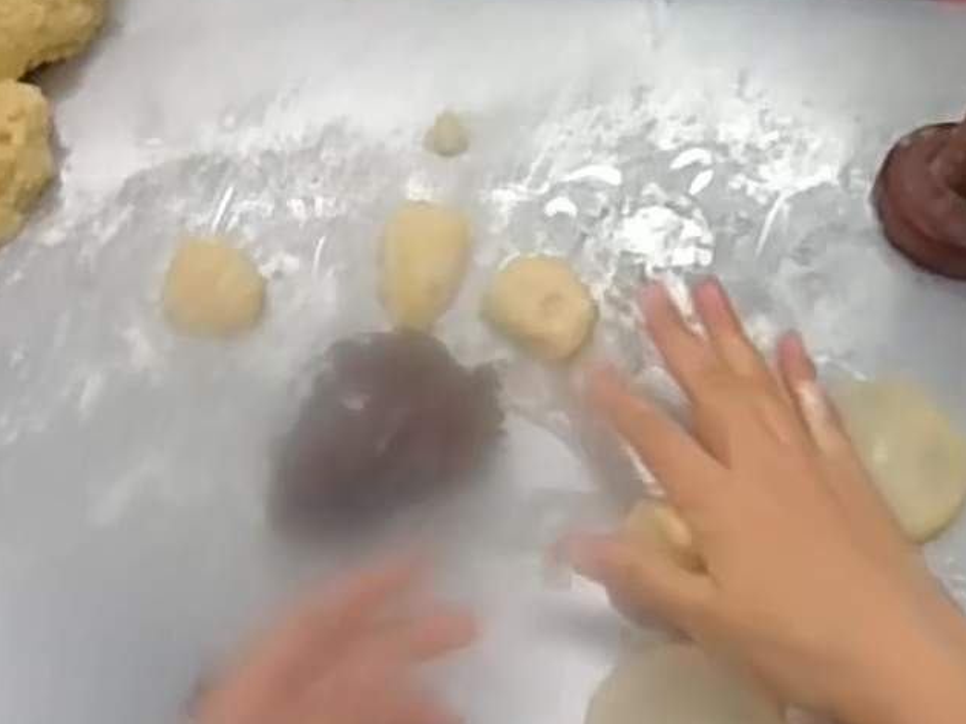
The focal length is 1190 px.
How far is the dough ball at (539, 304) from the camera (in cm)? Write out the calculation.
Edge pixels: (482, 310), (598, 310)
True size: about 4.8 cm
Size in the image = 598 - 482 = 116 px
Distance from the camera = focal length * true size / size in the image = 1190 * 4.8 / 116 = 49.2 cm
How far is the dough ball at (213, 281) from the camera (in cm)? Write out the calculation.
Edge pixels: (161, 288), (266, 288)
True size: about 4.5 cm
Size in the image = 266 - 161 = 105 px
Distance from the camera = focal length * true size / size in the image = 1190 * 4.5 / 105 = 51.0 cm
